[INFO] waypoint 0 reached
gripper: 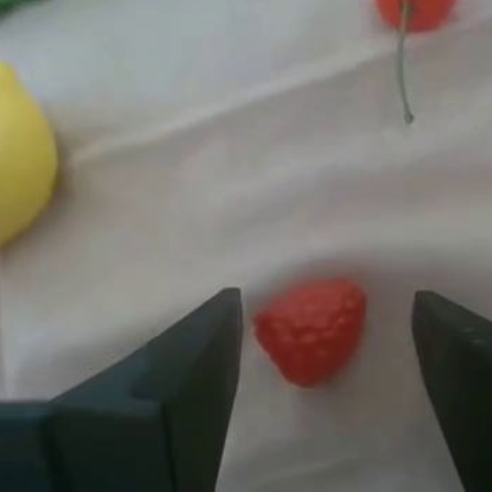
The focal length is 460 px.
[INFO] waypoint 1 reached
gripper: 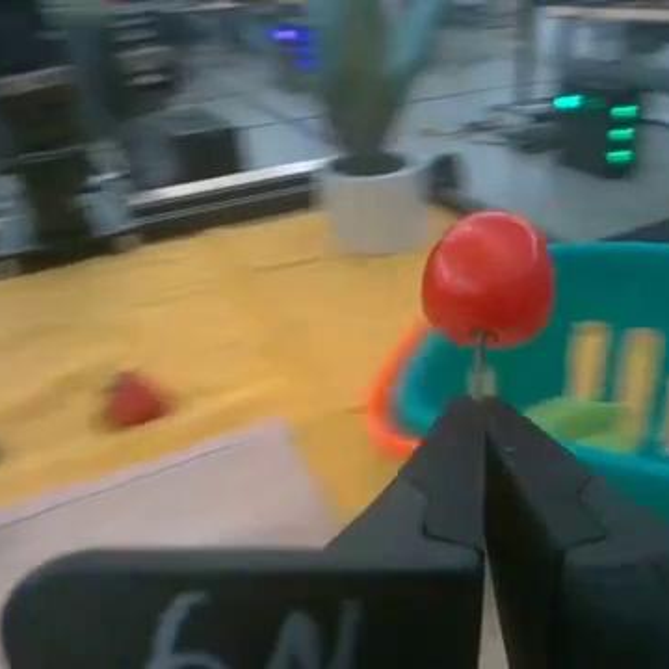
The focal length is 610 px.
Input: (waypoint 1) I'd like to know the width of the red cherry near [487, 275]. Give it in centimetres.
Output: About 2.4cm.
